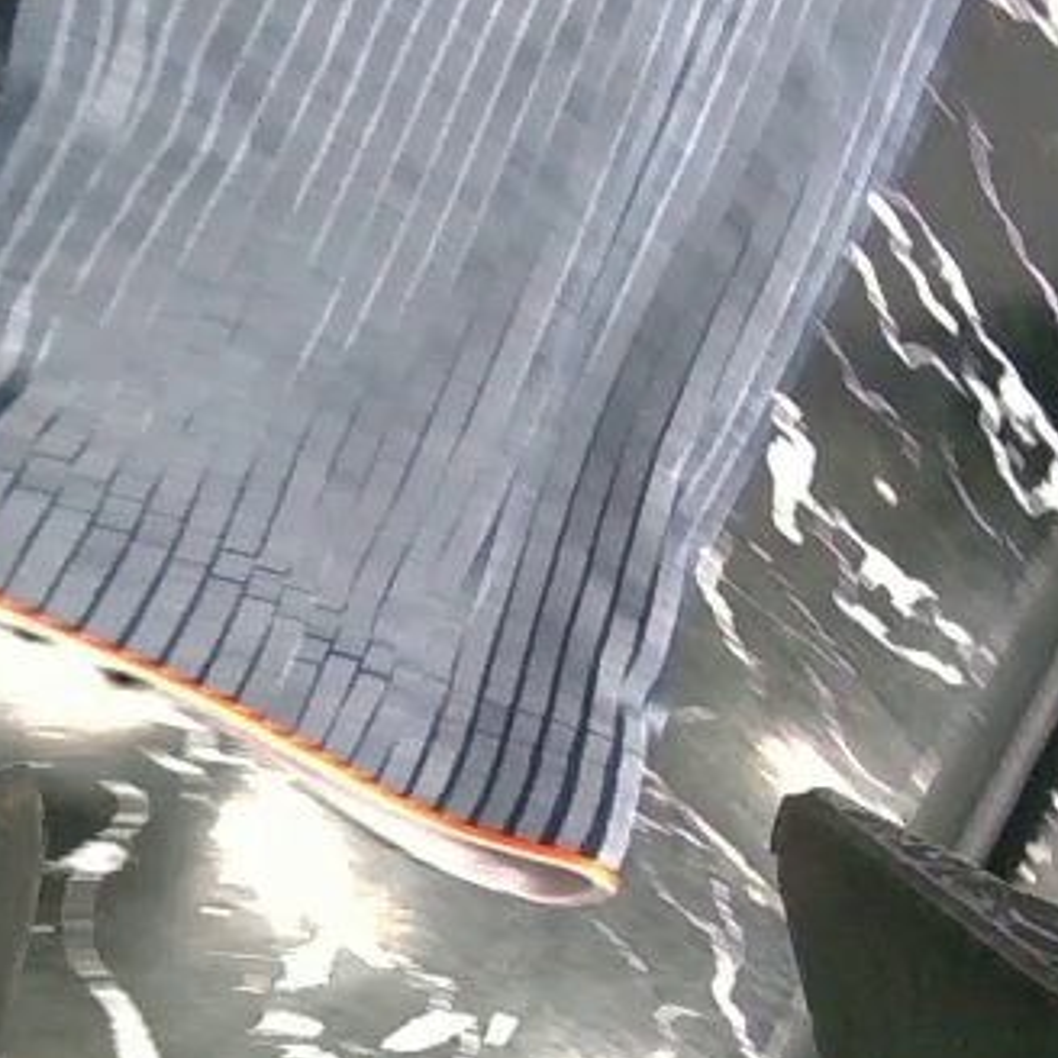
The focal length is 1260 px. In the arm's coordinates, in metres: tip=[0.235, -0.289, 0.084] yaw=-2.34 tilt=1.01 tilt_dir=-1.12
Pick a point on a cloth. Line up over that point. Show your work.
Cloth: at (320, 362)
Spot straight below the gripper: (211, 780)
Offset right in the picture ≈ 0.015 m
Offset up in the picture ≈ 0.071 m
Picture right, in the arm's axes = (cos(yaw), sin(yaw)) = (cos(-2.34), sin(-2.34)) = (-0.696, -0.718)
Picture up, in the arm's axes = (-sin(yaw), cos(yaw)) = (0.718, -0.696)
Move = offset right · picture right + offset up · picture up = 0.015 · (-0.696, -0.718) + 0.071 · (0.718, -0.696) = (0.041, -0.060) m
Target = tip + move = (0.235, -0.289) + (0.041, -0.060) = (0.276, -0.349) m
Distance to move = √(0.041² + (-0.060)²) = 0.073 m
Lined up before moving (within 0.02 m)? 0.073 ≥ 0.02, so no
